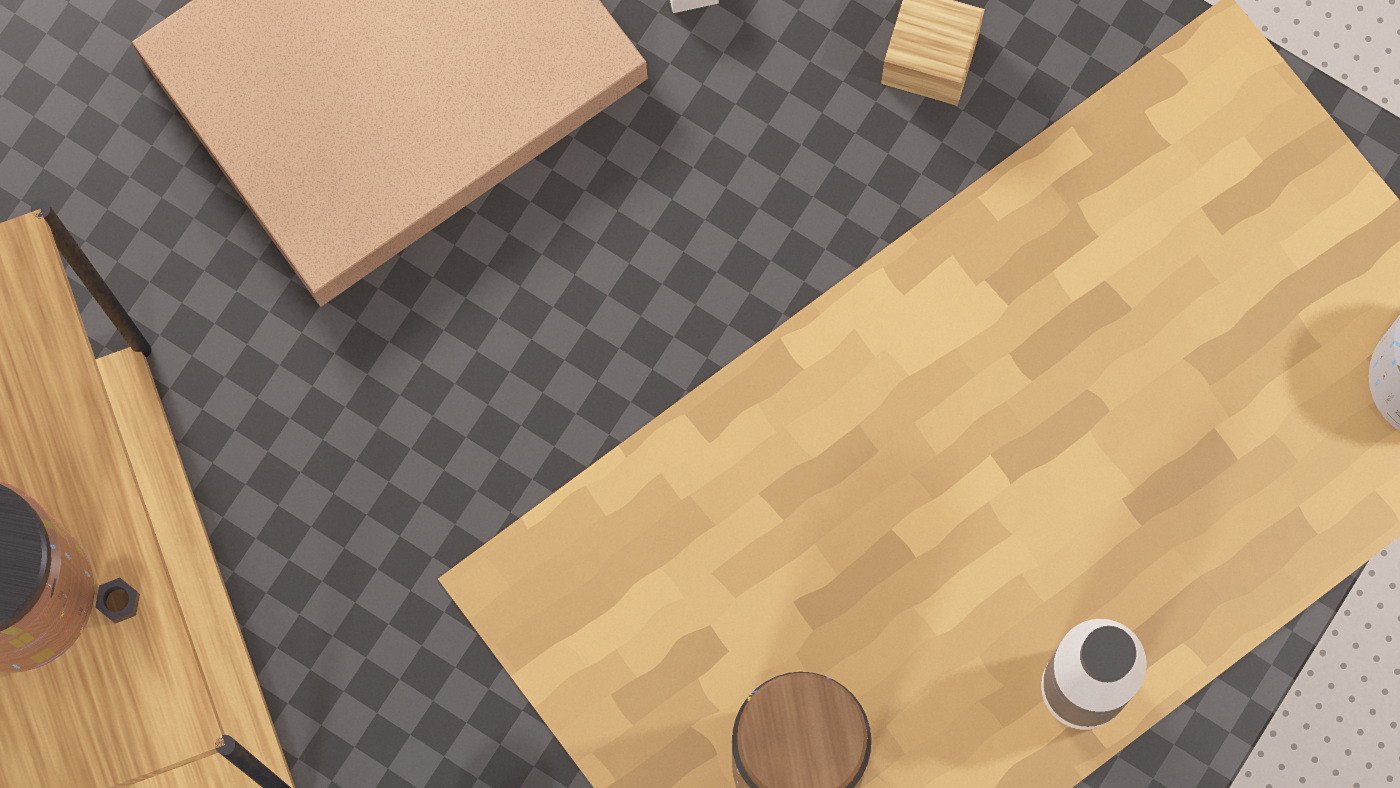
* **the bottle @ (1093,674) z-depth:** 2.0 metres
* **the box @ (380,109) z-depth:** 2.2 metres
* **point (455,179) z-depth:** 2.2 metres
* **the cube @ (932,48) z-depth:** 2.2 metres
